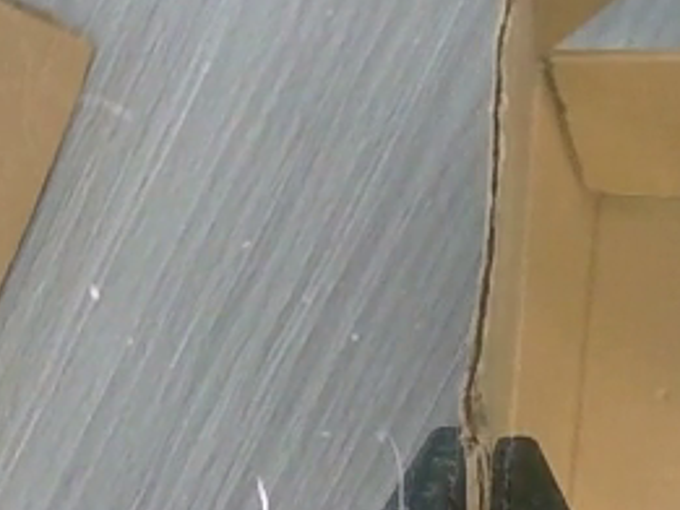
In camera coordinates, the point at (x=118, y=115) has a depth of 47 cm.
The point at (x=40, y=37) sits 45 cm from the camera.
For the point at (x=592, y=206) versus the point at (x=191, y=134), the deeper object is the point at (x=191, y=134).
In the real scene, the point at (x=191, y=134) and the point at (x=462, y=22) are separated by 13 cm, point to point.
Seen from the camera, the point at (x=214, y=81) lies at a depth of 46 cm.
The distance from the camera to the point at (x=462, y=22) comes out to 42 cm.
